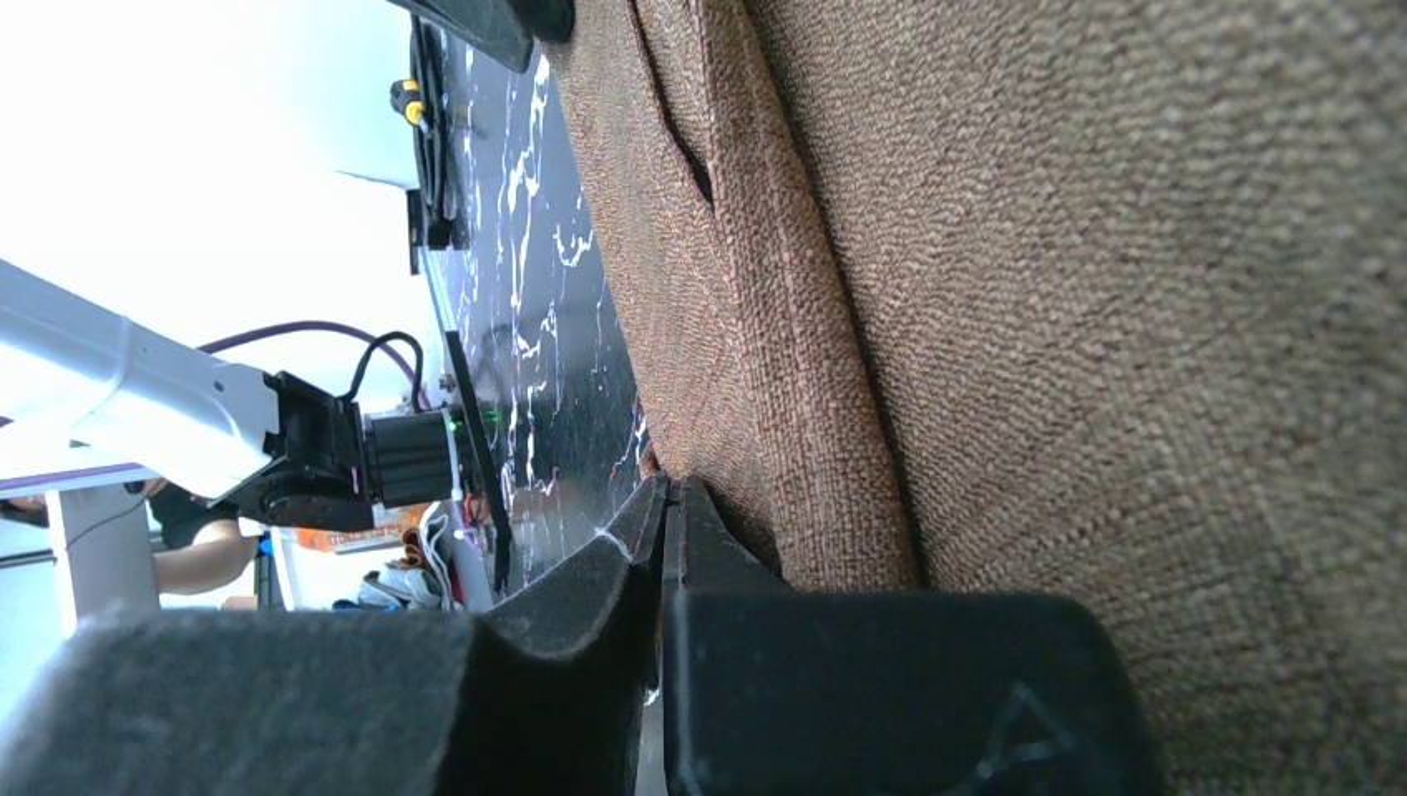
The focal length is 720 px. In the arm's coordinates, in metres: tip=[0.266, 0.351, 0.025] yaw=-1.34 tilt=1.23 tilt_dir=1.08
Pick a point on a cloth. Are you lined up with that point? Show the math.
Cloth: pixel (1079, 281)
Spot straight below the gripper: (700, 485)
Error right in the picture: about 0.088 m
Error up in the picture: about 0.045 m
Picture right, in the arm's axes = (cos(yaw), sin(yaw)) = (cos(-1.34), sin(-1.34)) = (0.229, -0.973)
Picture up, in the arm's axes = (-sin(yaw), cos(yaw)) = (0.973, 0.229)
Move = error right * picture right + error up * picture up = 0.088 * (0.229, -0.973) + 0.045 * (0.973, 0.229) = (0.064, -0.075) m
Goal = tip + move = (0.266, 0.351) + (0.064, -0.075) = (0.330, 0.276) m
Length of the move = sqrt(0.064^2 + (-0.075)^2) = 0.099 m
Lined up (within 0.02 m)? 0.099 >= 0.02, so no
